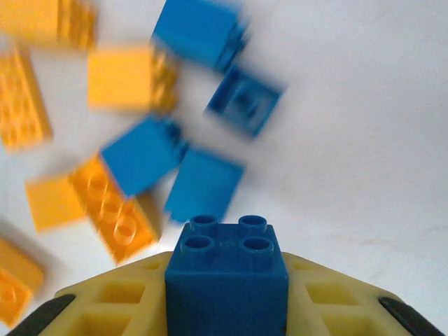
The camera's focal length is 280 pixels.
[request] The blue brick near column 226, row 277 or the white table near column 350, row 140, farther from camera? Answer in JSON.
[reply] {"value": "white table"}
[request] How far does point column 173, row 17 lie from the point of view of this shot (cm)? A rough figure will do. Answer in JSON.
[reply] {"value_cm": 14}
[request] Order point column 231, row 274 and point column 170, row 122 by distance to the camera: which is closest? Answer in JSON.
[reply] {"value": "point column 231, row 274"}
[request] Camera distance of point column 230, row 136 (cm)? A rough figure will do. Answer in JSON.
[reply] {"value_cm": 17}
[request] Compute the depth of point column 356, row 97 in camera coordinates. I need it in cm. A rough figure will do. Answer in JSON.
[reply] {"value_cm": 16}
